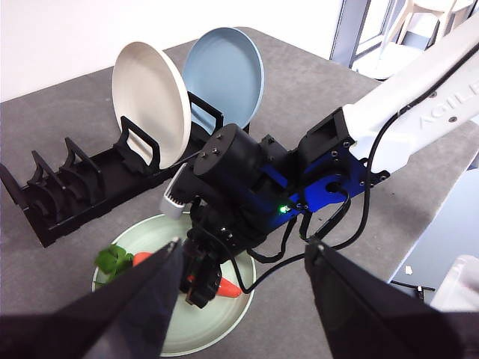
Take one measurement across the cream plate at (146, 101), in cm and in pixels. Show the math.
Actual size ≈ 20.0 cm
Opposite edges: (137, 41), (165, 168)
Size in the image = √((165 - 137)² + (168 - 41)²) = 130 px
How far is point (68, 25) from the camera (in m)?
0.74
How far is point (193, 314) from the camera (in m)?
0.42
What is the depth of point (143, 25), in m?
0.87
